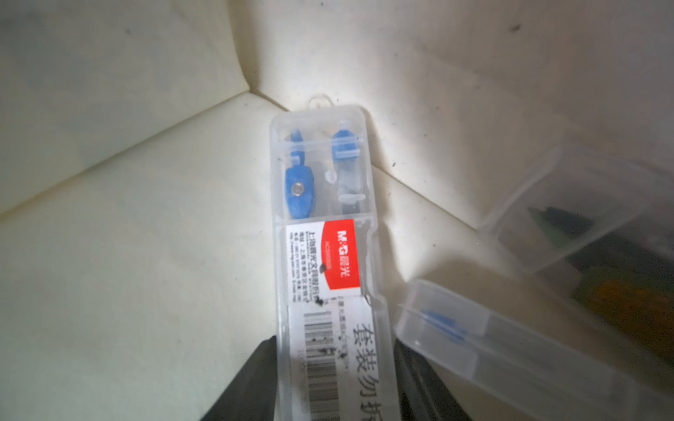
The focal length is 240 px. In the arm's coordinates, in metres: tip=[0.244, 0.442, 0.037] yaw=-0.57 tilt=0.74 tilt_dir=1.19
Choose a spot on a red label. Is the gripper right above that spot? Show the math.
Red label: pixel (338, 243)
Where the gripper would land: (335, 350)
Gap right in the image ≈ 0.003 m
Gap up in the image ≈ 0.038 m
Image right, in the arm's axes = (cos(yaw), sin(yaw)) = (cos(-0.57), sin(-0.57)) = (0.842, -0.540)
Image up, in the arm's axes = (-sin(yaw), cos(yaw)) = (0.540, 0.842)
Move = gap right × image right + gap up × image up = 0.003 × (0.842, -0.540) + 0.038 × (0.540, 0.842) = (0.023, 0.030) m
New position = tip + move = (0.244, 0.442) + (0.023, 0.030) = (0.267, 0.472) m
Distance to move = √(0.023² + 0.030²) = 0.038 m
Lined up (within 0.02 m)? 0.038 ≥ 0.02, so no
